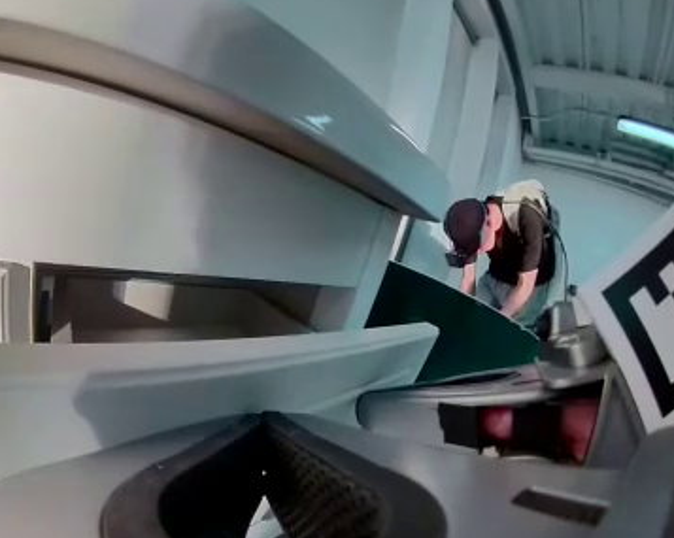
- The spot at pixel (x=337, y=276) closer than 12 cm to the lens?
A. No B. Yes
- A. No
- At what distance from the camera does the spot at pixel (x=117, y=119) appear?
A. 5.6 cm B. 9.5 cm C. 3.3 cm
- B. 9.5 cm
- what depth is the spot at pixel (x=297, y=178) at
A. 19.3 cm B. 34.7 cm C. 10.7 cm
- A. 19.3 cm
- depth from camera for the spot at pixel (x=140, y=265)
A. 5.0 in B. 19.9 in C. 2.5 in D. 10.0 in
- A. 5.0 in
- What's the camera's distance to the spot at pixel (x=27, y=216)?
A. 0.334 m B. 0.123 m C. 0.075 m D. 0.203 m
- C. 0.075 m
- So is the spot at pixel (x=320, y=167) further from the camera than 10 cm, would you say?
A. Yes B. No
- A. Yes
